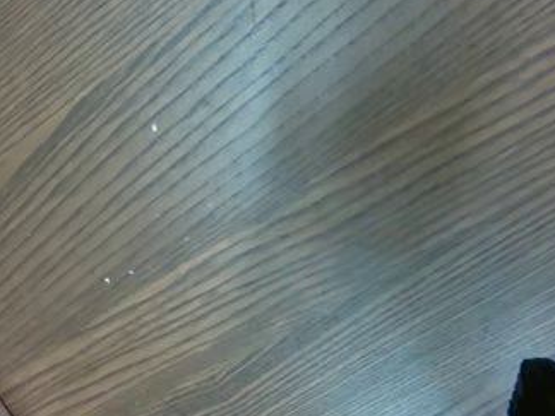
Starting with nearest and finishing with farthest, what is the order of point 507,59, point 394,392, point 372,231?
point 507,59
point 372,231
point 394,392

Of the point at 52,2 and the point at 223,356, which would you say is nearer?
the point at 52,2

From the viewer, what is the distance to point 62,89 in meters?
0.332

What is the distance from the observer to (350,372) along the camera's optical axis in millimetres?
357

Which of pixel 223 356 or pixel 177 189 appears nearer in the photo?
pixel 177 189

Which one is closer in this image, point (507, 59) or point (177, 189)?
point (507, 59)

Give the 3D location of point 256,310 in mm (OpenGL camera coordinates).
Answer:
(-14, -64, -353)

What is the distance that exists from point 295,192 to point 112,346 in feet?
0.537

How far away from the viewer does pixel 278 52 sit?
1.029ft

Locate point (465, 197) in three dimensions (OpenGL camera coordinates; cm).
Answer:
(10.6, 0.6, -32.3)

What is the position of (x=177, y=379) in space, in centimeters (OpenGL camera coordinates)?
(-6.7, -11.4, -37.1)

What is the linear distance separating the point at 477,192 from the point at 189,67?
180mm

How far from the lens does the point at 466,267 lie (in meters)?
0.333

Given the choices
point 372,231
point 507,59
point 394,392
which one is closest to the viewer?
point 507,59

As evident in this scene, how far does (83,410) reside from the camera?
38.5cm

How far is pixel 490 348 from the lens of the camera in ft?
1.127

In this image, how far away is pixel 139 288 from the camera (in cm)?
35.8

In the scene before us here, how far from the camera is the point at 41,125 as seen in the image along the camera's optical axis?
33.8 centimetres

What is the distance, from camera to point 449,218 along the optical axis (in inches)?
12.88

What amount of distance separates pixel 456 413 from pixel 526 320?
0.239ft

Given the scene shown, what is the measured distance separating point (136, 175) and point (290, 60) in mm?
117

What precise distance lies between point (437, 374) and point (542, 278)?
0.084 m

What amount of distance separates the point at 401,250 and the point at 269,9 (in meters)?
0.159
